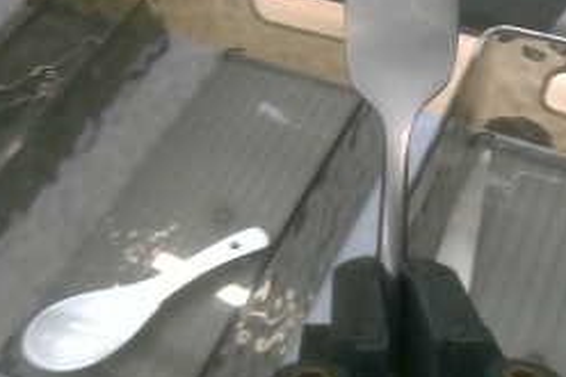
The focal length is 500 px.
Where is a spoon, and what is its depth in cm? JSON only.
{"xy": [83, 327], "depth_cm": 25.7}
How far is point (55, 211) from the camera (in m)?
0.312
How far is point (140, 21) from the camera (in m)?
0.368
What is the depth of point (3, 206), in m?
0.308
